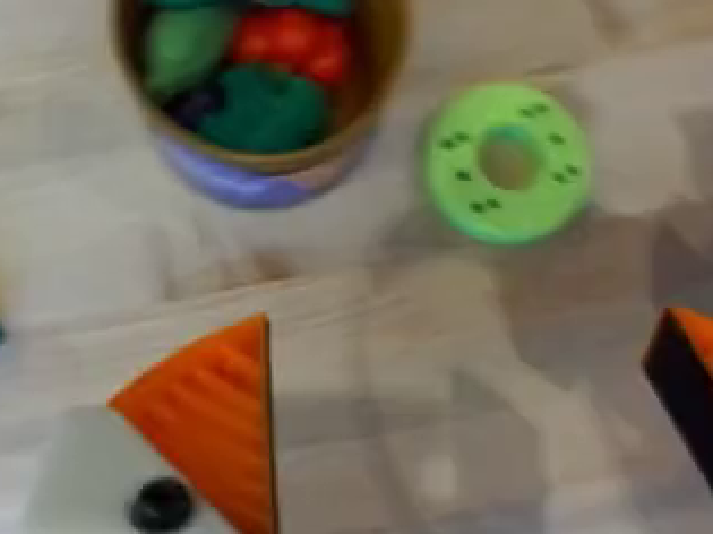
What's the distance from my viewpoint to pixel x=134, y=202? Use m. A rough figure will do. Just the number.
0.45
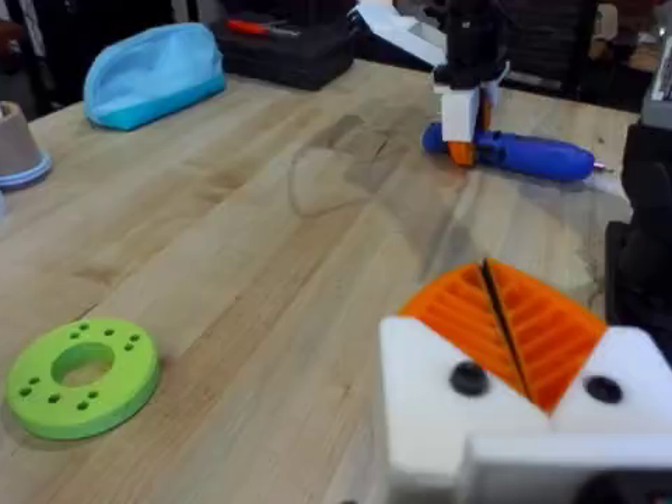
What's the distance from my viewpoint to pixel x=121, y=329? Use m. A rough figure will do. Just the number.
0.36
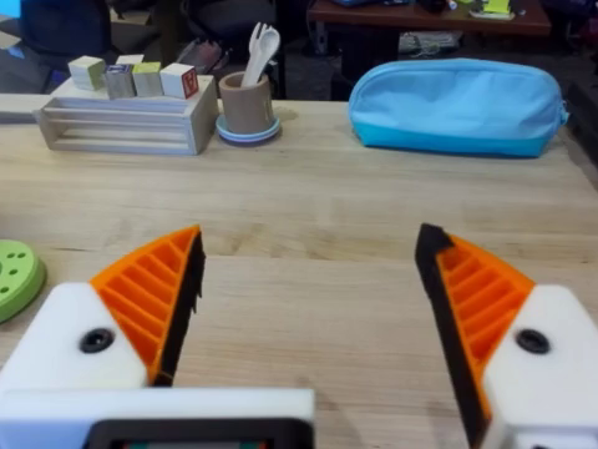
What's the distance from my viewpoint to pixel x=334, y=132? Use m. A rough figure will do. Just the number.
0.57
